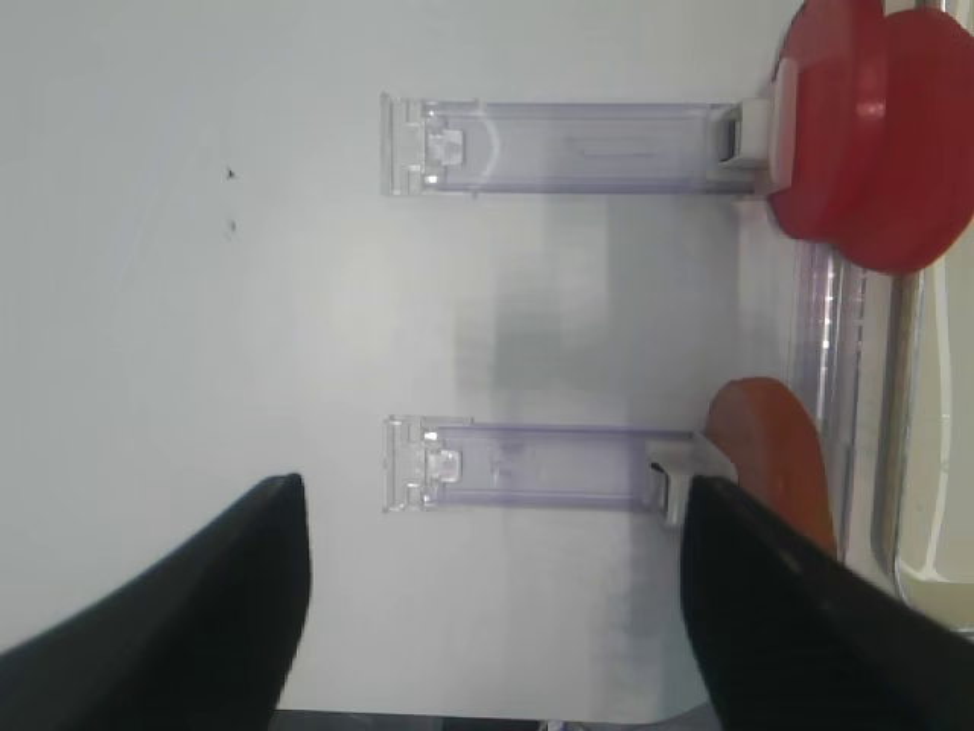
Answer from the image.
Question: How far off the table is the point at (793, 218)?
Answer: 4.9 centimetres.

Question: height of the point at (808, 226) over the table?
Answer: 5.6 centimetres.

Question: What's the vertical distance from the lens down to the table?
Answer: 30.3 centimetres.

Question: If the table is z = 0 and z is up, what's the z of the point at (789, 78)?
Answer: 4.8 centimetres.

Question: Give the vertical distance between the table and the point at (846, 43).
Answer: 7.3 centimetres.

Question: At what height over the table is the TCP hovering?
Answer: 18.6 centimetres.

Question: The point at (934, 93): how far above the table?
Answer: 7.4 centimetres.

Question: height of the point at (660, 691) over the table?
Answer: 0.0 centimetres.

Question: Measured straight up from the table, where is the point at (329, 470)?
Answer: 0.0 centimetres.

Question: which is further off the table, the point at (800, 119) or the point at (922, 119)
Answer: The point at (922, 119).

